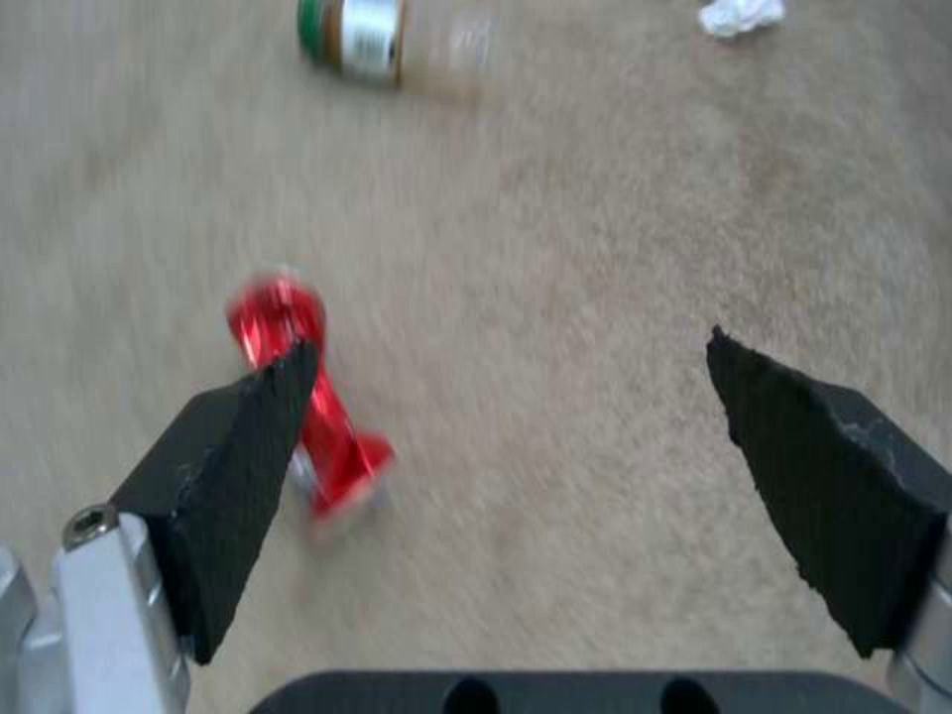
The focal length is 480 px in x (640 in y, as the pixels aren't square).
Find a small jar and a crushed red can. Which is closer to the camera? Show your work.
Small jar: at (397, 40), depth ≈ 41.0 cm
Crushed red can: at (322, 427), depth ≈ 25.2 cm
Comparison: 25.2 < 41.0
Answer: crushed red can
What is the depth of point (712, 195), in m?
0.448
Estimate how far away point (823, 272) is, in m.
0.427
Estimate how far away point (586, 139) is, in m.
0.455
